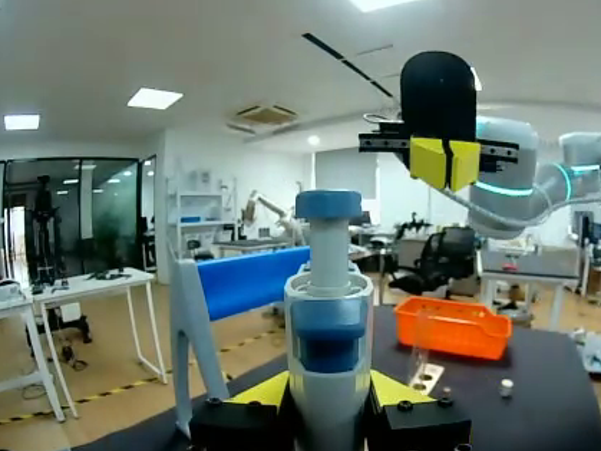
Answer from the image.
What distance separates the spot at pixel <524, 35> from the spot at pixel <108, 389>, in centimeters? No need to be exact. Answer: 408
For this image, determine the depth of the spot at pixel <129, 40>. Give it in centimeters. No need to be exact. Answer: 200
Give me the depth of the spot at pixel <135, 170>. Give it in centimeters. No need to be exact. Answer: 537
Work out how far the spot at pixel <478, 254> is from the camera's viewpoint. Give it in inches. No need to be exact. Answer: 93
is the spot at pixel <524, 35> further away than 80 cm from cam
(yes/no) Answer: Yes.
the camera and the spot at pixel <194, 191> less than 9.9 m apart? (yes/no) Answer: Yes.
